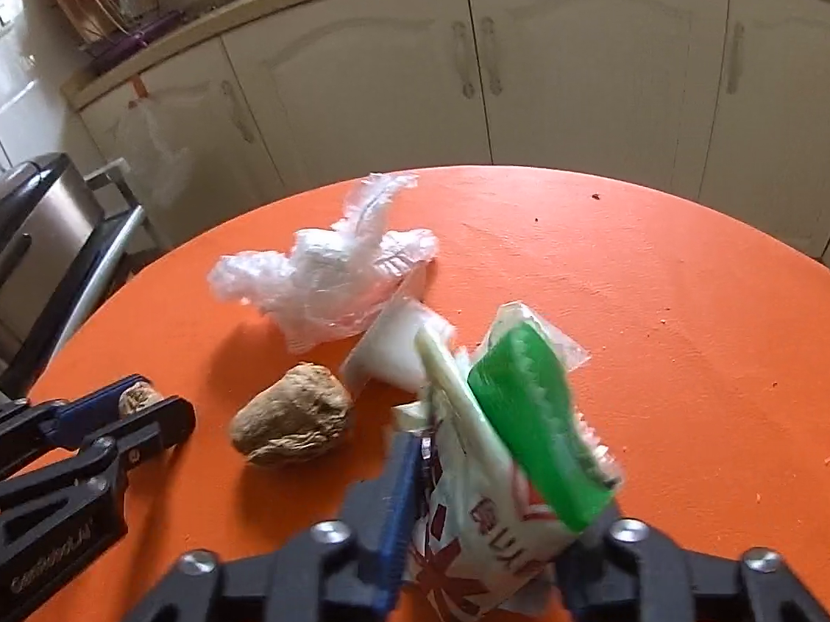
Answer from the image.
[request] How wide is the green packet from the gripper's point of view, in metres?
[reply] 0.014 meters
